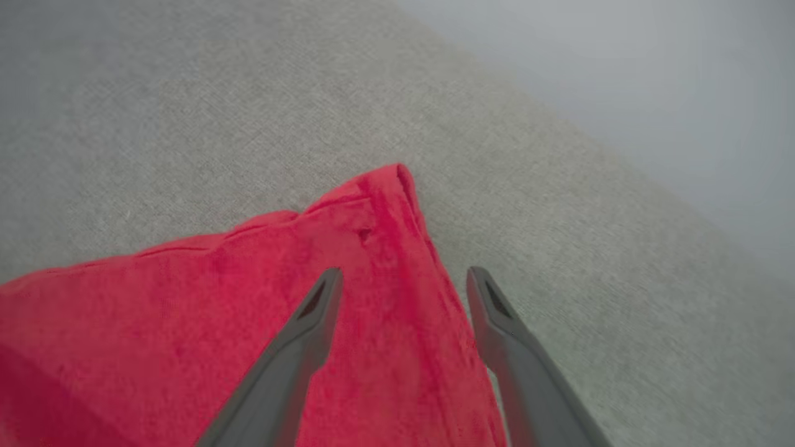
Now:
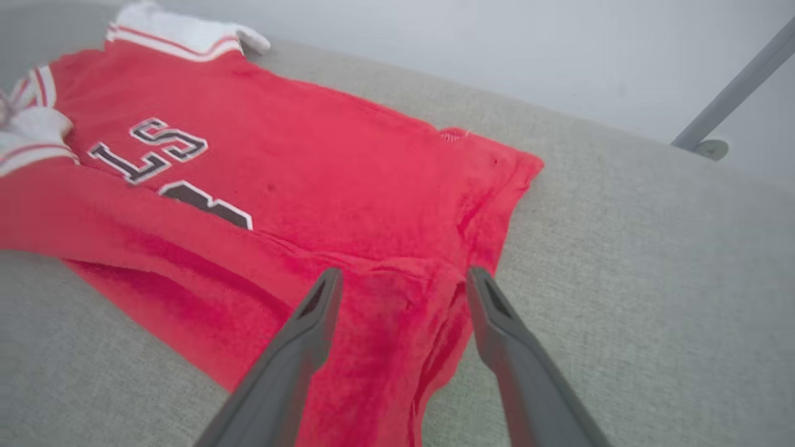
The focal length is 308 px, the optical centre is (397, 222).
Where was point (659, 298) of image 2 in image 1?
out of view
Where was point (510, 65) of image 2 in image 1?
[710, 142]
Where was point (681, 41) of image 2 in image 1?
out of view
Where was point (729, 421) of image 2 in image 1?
out of view
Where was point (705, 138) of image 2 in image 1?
out of view
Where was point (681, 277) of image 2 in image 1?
out of view
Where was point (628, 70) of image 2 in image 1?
out of view
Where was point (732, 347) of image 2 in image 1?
out of view
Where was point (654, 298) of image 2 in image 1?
out of view
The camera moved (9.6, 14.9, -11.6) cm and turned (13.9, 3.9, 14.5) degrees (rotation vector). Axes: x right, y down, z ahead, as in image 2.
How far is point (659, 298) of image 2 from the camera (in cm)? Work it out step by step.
Match in image 1: out of view, so can't triangulate
Estimated depth ≈ 19.3 cm
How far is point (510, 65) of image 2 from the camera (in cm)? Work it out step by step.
Match in image 1: (710, 142)
Lens distortion: too large to triangulate
Estimated depth ≈ 43.3 cm
